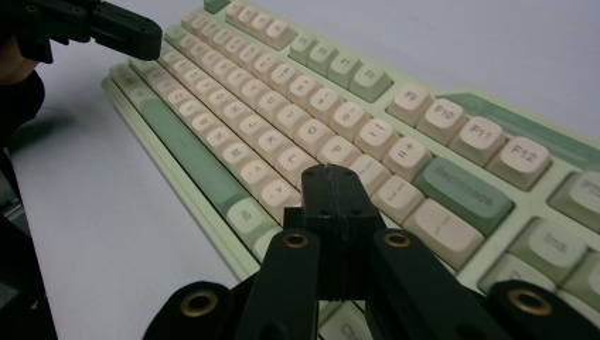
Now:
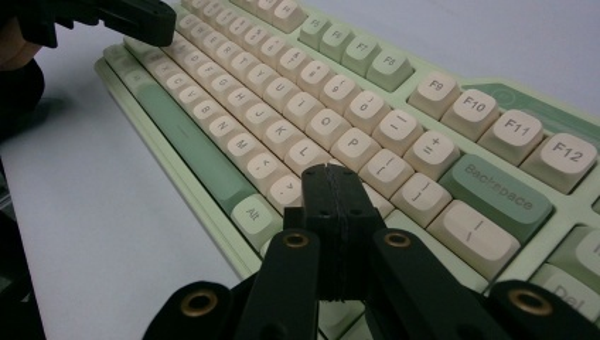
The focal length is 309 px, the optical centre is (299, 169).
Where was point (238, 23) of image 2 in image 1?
[233, 42]
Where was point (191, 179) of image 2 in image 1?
[190, 185]
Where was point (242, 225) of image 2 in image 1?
[237, 227]
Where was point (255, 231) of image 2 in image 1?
[248, 232]
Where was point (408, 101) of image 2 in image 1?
[386, 110]
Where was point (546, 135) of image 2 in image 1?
[508, 138]
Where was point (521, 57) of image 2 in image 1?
[495, 68]
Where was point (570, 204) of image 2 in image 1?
[528, 200]
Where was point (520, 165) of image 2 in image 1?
[485, 166]
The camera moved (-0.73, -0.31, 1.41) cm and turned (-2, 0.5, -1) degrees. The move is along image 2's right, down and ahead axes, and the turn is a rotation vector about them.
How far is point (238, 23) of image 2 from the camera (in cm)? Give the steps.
Match in image 1: (233, 42)
Lens distortion: small
Corrected for the turn = (233, 42) rotated by (2, -0.5, 1) degrees = (232, 28)
Disparity in x = 232 - 238 = -6 px, too small to triangulate
Estimated depth ~ 21.0 cm
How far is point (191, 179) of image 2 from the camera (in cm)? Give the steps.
Match in image 1: (190, 185)
Lens distortion: small
Corrected for the turn = (190, 185) rotated by (2, -0.5, 1) degrees = (187, 172)
Disparity in y = 172 - 179 = -7 px, too small to triangulate
Estimated depth ~ 16.1 cm
